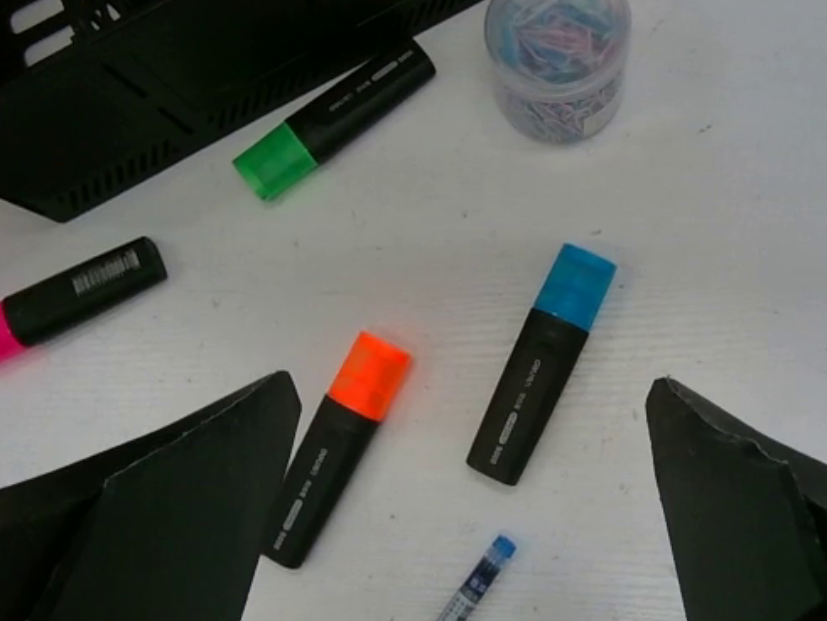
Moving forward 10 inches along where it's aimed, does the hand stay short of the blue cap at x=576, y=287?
No.

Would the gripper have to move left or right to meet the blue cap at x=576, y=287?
right

